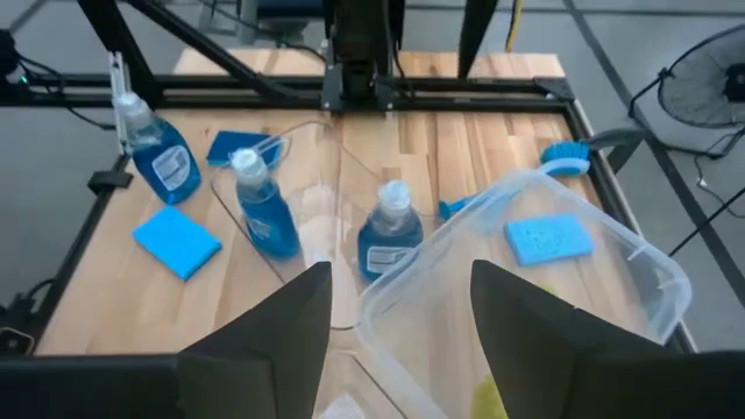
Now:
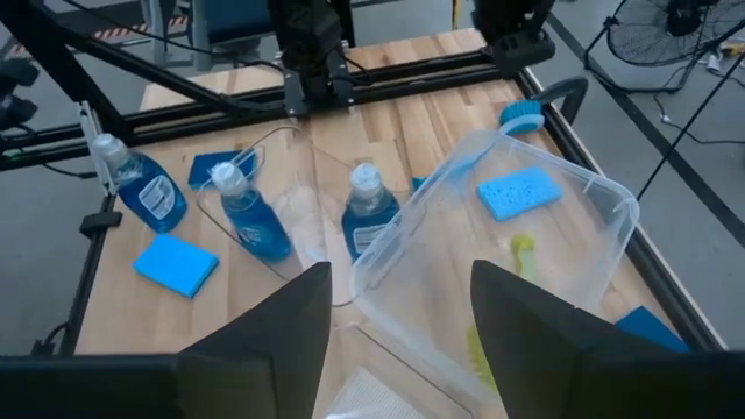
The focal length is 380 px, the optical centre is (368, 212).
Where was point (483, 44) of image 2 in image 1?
[539, 74]
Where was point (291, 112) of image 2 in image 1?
[326, 105]
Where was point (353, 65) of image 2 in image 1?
[398, 69]
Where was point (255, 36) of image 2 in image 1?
[304, 19]
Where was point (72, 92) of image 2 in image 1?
[107, 40]
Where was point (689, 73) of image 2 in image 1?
[736, 142]
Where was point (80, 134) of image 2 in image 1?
[108, 86]
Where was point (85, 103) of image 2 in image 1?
[118, 54]
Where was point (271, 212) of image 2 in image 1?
[286, 209]
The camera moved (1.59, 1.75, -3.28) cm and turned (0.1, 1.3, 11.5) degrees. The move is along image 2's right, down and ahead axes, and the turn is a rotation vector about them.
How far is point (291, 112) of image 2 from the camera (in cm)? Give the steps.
In image 1: (326, 105)
Lens distortion: small
With the camera's turn undone = (326, 105) rotated by (-0.1, -1.3, -11.5) degrees = (297, 117)
Shift in x = 297 - 291 = 6 px, too small to triangulate
Estimated depth ≈ 67.0 cm
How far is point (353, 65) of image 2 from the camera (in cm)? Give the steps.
In image 1: (398, 69)
Lens distortion: small
With the camera's turn undone = (398, 69) rotated by (-0.1, -1.3, -11.5) degrees = (360, 68)
Shift in x = 360 - 353 = 7 px, too small to triangulate
Estimated depth ≈ 75.3 cm
